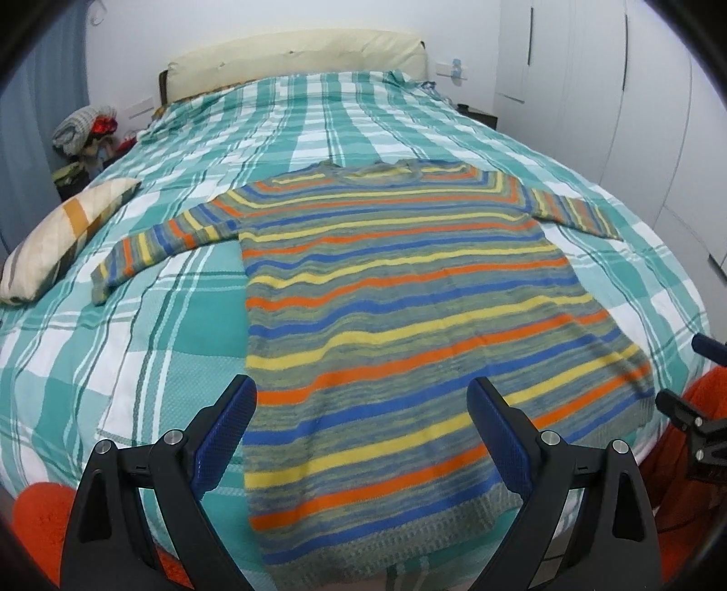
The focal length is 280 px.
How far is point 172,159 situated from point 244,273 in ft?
2.418

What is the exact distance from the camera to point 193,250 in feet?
0.941

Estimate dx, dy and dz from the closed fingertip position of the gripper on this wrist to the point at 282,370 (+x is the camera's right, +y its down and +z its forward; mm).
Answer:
(-53, 14, 57)

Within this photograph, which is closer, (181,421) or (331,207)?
(181,421)

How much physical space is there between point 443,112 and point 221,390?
141.3cm

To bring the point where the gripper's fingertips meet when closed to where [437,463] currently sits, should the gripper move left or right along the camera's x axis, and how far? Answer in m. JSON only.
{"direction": "right", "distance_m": 0.050}

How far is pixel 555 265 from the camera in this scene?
0.885ft

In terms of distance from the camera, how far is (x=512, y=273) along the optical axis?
25.7 cm

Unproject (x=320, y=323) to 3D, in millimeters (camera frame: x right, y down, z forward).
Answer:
(-30, 17, 217)

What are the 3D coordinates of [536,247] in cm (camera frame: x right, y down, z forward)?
(22.0, -6.7, 29.4)

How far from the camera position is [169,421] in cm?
15.0

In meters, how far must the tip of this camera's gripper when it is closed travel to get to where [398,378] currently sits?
0.063

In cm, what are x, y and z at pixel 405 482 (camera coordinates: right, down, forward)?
(2.9, 11.1, 14.4)

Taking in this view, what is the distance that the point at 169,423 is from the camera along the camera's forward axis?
0.149 metres

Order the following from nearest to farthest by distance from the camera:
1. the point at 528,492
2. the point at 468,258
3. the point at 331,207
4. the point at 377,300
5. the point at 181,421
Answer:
the point at 528,492, the point at 181,421, the point at 377,300, the point at 468,258, the point at 331,207

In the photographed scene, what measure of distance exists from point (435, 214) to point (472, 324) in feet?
0.594

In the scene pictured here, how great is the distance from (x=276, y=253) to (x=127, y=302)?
0.178 meters

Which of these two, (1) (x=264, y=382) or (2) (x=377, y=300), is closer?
(1) (x=264, y=382)

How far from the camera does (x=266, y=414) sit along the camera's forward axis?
165 mm

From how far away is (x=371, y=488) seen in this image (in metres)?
0.142

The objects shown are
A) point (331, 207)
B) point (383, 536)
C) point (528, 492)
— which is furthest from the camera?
point (331, 207)

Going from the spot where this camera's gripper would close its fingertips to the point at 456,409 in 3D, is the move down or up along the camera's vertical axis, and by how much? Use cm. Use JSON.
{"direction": "down", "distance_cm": 3.7}

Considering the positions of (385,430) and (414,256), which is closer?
(385,430)

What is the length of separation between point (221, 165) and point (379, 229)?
0.432 metres

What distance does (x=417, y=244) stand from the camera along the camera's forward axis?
0.954 ft

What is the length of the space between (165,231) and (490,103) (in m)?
2.317

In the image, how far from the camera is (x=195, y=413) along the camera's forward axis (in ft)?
0.518
